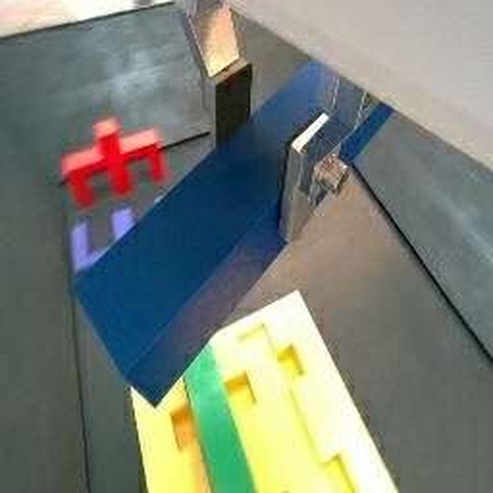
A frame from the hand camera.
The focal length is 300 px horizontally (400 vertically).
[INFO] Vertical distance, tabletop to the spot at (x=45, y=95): 9.1 centimetres.
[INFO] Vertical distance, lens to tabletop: 40.6 centimetres.
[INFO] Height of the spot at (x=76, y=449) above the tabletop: 1.7 centimetres.
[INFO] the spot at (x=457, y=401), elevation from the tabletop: 0.0 centimetres.
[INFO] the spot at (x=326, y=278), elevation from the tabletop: 0.0 centimetres.
